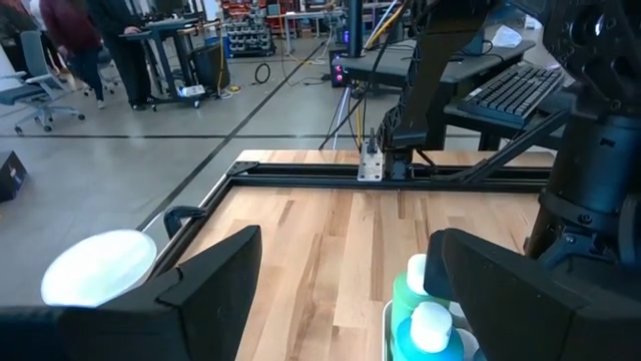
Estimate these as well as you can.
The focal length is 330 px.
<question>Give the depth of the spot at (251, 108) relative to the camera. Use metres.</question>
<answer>3.81 m.</answer>
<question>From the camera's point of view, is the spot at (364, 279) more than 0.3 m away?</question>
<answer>Yes.</answer>
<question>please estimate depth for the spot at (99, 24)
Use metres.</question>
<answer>3.40 m.</answer>
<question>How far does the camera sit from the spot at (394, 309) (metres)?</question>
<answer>0.29 m.</answer>
